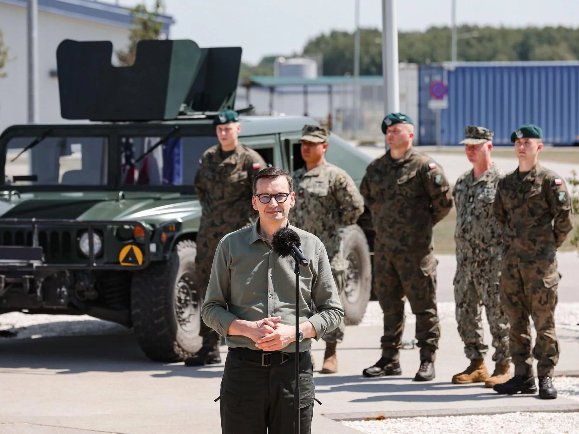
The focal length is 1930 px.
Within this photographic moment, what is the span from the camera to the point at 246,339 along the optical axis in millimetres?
7386

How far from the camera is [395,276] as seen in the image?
44.5 feet

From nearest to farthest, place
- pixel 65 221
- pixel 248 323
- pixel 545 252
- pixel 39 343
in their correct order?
pixel 248 323 → pixel 545 252 → pixel 65 221 → pixel 39 343

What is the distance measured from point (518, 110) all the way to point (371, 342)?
183 feet

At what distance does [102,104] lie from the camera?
16.8 metres

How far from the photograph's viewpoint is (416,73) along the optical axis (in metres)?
74.5

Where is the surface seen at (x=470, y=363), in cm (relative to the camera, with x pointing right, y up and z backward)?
(125, -101, -1329)

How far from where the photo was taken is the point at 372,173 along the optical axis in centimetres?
1360

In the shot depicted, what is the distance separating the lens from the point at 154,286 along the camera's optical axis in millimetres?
14342

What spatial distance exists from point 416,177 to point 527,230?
1.45 metres

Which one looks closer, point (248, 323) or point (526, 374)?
point (248, 323)

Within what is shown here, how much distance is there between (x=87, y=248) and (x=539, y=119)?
58.2 meters

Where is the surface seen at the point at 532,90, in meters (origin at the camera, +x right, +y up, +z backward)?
(8.97, 4.68, -71.18)

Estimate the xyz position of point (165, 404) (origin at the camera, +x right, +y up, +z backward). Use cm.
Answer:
(-77, -117, -1197)

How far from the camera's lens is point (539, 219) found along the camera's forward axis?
12.0 metres

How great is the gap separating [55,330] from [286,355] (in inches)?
444

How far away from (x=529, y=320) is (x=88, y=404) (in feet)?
9.42

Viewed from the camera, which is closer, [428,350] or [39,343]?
[428,350]

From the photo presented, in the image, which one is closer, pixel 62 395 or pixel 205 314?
pixel 205 314

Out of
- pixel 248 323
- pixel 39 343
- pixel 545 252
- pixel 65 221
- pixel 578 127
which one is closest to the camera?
pixel 248 323

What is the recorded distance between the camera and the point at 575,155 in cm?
6258

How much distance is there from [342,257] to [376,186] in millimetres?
878

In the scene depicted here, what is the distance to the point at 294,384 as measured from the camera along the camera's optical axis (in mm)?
7338
